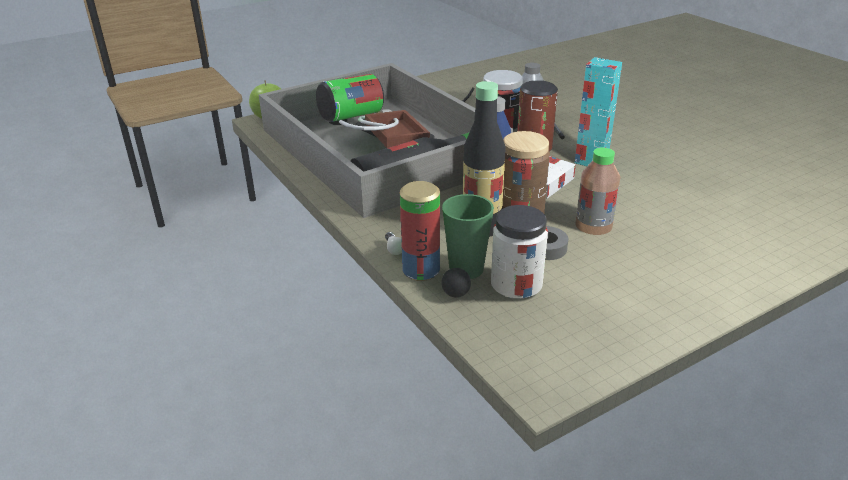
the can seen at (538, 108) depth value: 1.25 m.
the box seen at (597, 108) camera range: 1.21 m.
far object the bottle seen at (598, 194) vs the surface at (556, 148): The surface at (556, 148).
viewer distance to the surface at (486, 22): 5.02 m.
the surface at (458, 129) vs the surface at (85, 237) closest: The surface at (458, 129).
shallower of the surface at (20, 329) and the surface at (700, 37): The surface at (700, 37).
